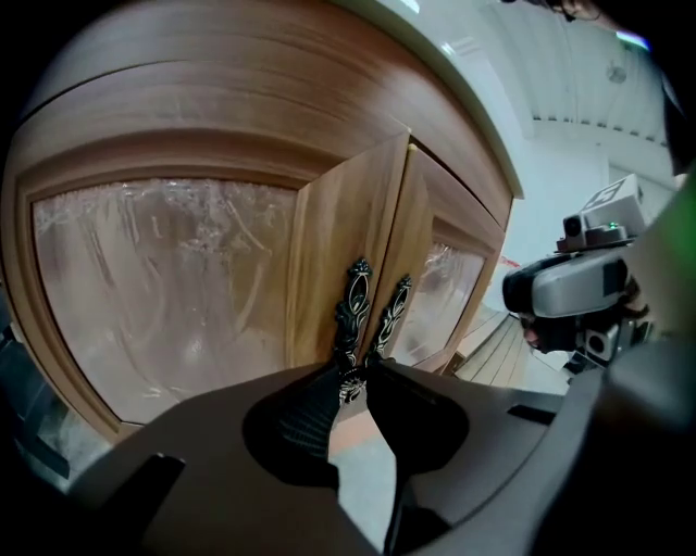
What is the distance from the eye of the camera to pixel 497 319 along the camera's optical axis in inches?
44.00

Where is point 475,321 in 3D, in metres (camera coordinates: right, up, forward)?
(0.903, -0.316, 0.996)

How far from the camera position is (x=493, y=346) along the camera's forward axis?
902 mm

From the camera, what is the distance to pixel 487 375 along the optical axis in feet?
2.105

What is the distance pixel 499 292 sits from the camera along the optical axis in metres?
1.303

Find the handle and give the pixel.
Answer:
(353, 308)

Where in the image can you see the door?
(325, 239)

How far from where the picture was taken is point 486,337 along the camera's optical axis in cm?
82.3

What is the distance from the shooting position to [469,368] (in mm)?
688

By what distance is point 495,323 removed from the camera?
1.043m

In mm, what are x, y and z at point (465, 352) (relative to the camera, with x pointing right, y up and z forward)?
(558, -359, 658)

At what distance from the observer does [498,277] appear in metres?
1.326
